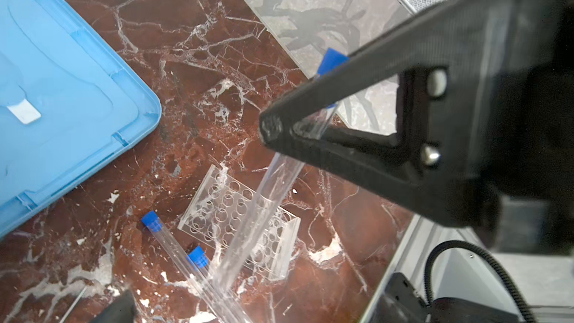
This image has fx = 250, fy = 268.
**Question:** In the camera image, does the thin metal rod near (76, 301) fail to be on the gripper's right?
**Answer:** yes

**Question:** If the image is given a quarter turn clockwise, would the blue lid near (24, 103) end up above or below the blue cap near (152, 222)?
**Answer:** above

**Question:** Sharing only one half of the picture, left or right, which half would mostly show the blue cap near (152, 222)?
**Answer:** left

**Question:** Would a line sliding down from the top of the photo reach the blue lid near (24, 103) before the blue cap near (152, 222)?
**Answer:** yes

